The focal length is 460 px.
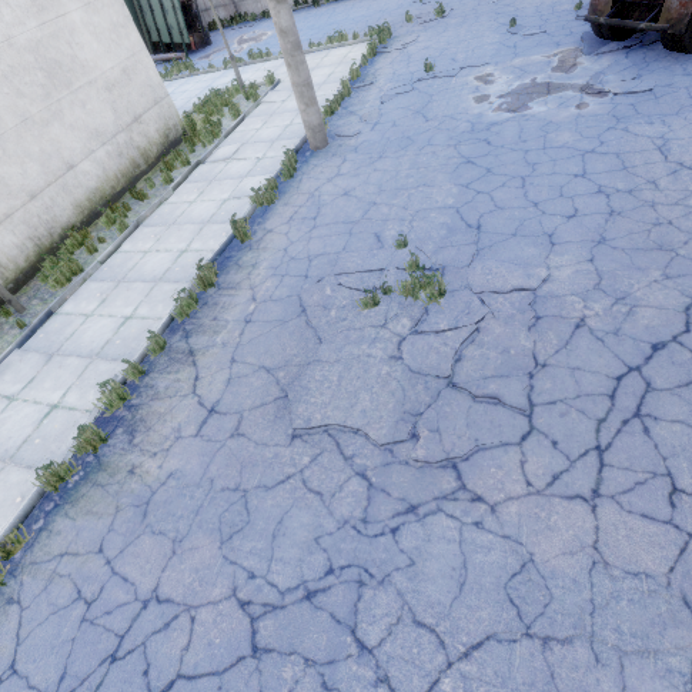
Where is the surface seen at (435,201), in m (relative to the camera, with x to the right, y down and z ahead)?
(1.70, -2.74, 8.59)

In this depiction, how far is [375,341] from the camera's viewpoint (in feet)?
21.4

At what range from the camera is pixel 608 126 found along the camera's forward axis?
8.91m

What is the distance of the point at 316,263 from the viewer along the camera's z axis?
8.18 meters

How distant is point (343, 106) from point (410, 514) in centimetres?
1220

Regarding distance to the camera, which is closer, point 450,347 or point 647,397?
point 647,397

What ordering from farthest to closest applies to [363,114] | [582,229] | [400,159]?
[363,114] > [400,159] > [582,229]

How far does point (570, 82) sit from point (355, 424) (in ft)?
33.5

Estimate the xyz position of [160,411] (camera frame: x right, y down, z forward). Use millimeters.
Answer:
(-2682, 942, 6623)

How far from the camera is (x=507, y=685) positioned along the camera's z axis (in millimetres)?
3661

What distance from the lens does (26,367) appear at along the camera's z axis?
813 cm

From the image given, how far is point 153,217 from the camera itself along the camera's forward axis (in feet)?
36.7

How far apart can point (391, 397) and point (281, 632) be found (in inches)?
109

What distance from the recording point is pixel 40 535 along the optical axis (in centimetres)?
568

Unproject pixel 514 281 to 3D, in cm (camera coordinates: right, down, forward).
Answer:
(244, -94, 660)

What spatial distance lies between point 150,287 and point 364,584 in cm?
701

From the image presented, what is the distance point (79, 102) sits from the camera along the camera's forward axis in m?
11.2

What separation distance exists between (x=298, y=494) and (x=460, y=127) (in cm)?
909

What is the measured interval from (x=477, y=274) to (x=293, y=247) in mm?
3604

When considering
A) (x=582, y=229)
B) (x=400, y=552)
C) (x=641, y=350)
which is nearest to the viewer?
(x=400, y=552)

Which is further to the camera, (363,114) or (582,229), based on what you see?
(363,114)

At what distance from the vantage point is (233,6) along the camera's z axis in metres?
26.8

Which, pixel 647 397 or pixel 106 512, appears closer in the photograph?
pixel 647 397
